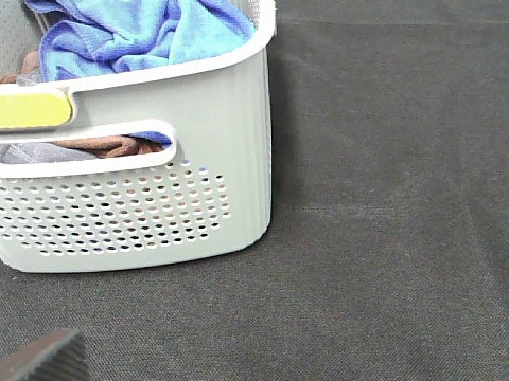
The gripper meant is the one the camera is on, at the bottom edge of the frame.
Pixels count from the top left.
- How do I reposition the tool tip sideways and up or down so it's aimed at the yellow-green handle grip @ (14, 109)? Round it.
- 6 inches left and 1 inch up
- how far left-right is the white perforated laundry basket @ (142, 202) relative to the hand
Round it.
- 4 inches left
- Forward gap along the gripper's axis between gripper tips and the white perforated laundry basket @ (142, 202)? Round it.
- 10 inches
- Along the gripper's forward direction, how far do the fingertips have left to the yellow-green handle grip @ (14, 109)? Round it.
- 8 inches
